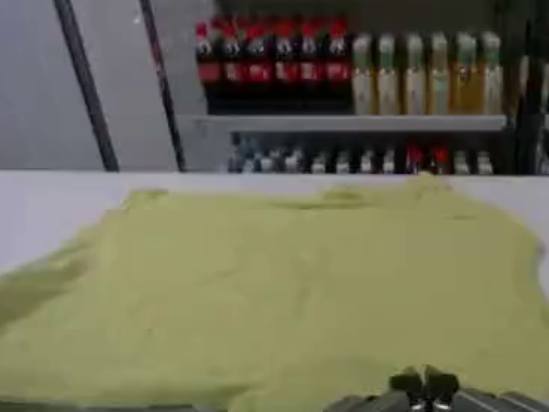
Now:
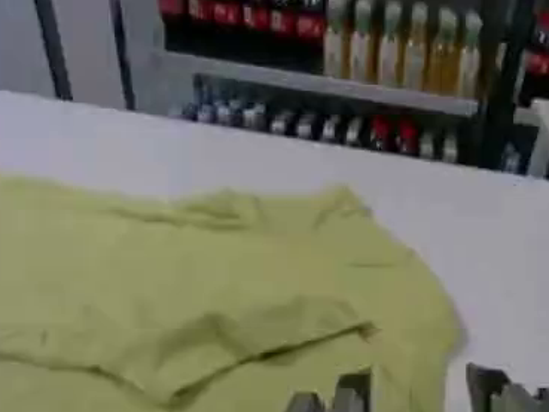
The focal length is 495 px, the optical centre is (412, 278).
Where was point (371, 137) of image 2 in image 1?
[406, 165]
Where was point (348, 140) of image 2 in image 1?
[386, 170]
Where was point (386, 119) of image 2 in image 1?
[419, 146]
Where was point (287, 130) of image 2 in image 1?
[327, 169]
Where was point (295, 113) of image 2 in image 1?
[332, 154]
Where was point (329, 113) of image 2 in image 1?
[363, 149]
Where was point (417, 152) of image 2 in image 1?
[453, 172]
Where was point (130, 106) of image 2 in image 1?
[181, 168]
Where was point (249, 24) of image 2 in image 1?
[282, 79]
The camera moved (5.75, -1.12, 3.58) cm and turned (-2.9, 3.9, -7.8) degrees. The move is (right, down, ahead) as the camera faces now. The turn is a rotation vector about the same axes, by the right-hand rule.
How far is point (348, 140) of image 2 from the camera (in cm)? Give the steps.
Same point in image 1: (386, 170)
Lens distortion: small
Corrected for the turn = (386, 170) rotated by (2.9, -3.9, 7.8) degrees = (369, 138)
Disparity in x = 369 − 348 = 21 px
Pixels from centre = 369 − 412 = -43 px
Depth = (focal length × move right − pixels from centre × move ahead) ÷ disparity = (495 × 5.75 − (-43) × 3.58) ÷ 21 = (2846.25 − (-153.94)) ÷ 21 = 3000.19 ÷ 21 = 142.9 cm
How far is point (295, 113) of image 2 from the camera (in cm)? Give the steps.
Same point in image 1: (332, 154)
Lens distortion: small
Corrected for the turn = (332, 154) rotated by (2.9, -3.9, 7.8) degrees = (316, 113)
Disparity in x = 316 − 295 = 21 px
Pixels from centre = 316 − 412 = -96 px
Depth = (focal length × move right − pixels from centre × move ahead) ÷ disparity = (495 × 5.75 − (-96) × 3.58) ÷ 21 = (2846.25 − (-343.68)) ÷ 21 = 3189.93 ÷ 21 = 151.9 cm
